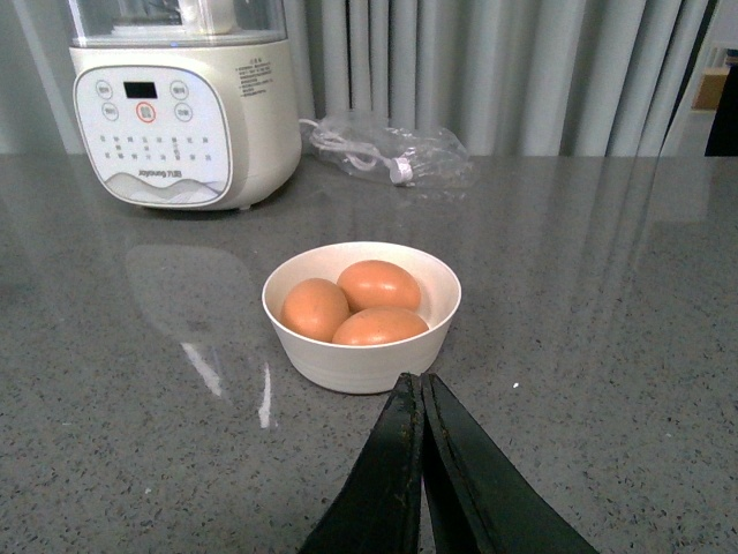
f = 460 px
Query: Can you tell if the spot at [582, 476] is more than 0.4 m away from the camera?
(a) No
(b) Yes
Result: a
